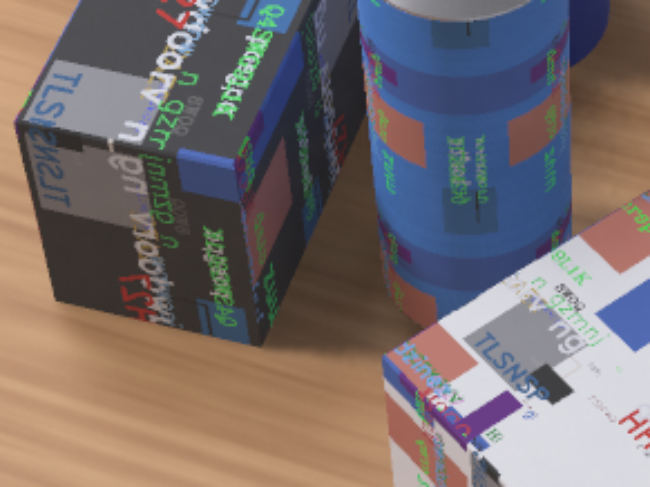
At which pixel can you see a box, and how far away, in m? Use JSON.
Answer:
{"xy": [208, 77], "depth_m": 0.772}

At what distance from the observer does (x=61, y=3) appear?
2.955ft

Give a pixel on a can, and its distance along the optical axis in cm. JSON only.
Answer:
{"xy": [465, 81], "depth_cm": 72.1}

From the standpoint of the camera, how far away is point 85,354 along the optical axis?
0.813 m

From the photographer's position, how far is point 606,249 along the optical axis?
2.392 feet

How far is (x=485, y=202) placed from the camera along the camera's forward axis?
0.756 meters

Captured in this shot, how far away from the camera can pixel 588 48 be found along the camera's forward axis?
869 mm

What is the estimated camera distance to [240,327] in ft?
2.638

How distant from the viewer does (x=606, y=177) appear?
0.840 meters

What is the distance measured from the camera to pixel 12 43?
0.891m
